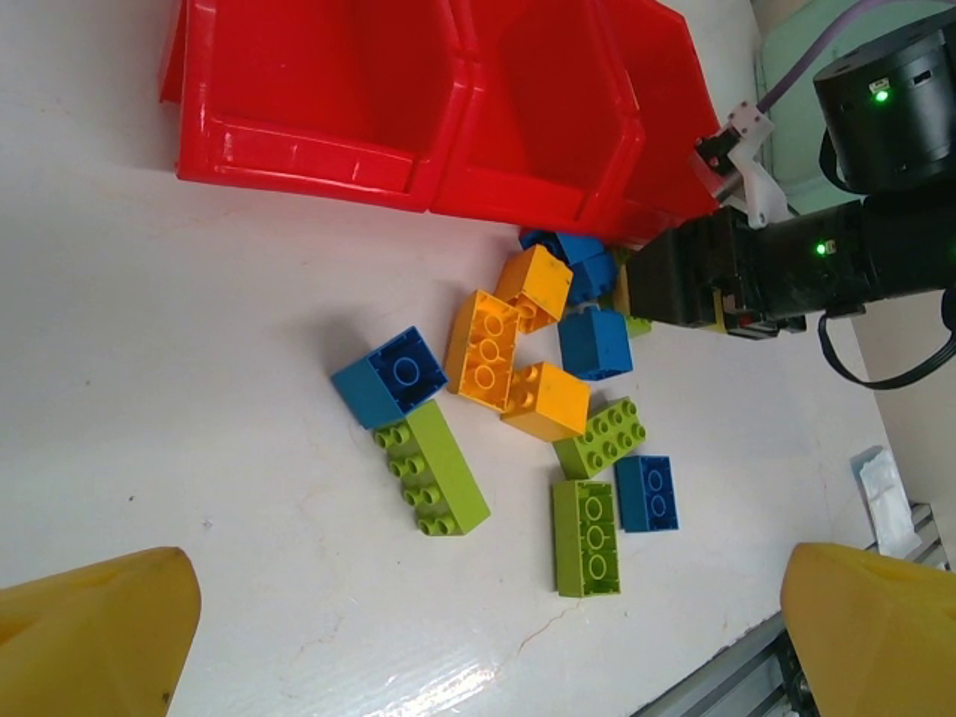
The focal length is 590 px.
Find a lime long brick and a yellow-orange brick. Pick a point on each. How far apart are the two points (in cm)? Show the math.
Lime long brick: at (426, 459), depth ≈ 27.0 cm
Yellow-orange brick: at (548, 399), depth ≈ 32.4 cm
Difference across the image ≈ 6.7 cm
Depth difference = 32.4 - 27.0 = 5.4 cm
Straight-line distance = √(difference across the image² + depth difference²) = √(6.7² + 5.4²) = 8.6 cm
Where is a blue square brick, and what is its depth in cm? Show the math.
Pixel: (595, 347)
Edge pixels: (561, 348), (627, 338)
Apparent span = √((627 - 561)² + (348 - 338)²) = 67 px
Physical span ≈ 4.3 cm
Depth = focal length · physical span / apparent span = 590 · 4.3 / 67 = 37.9 cm
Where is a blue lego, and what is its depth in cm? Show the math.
Pixel: (386, 384)
Edge pixels: (349, 407), (433, 356)
Apparent span = √((433 - 349)² + (407 - 356)²) = 98 px
Physical span ≈ 4.7 cm
Depth = focal length · physical span / apparent span = 590 · 4.7 / 98 = 28.3 cm
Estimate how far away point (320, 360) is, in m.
0.283
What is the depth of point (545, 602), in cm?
32.8
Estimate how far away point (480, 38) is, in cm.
41.2
